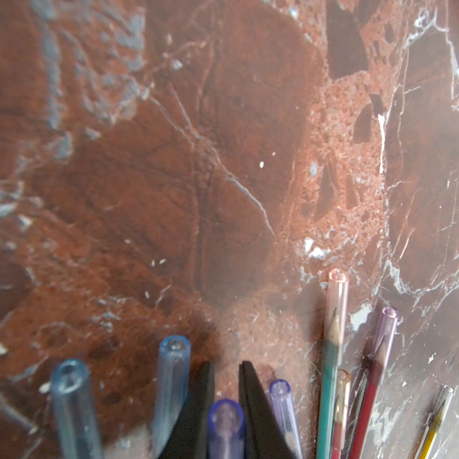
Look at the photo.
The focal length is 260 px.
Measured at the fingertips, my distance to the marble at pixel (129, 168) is 75 mm.
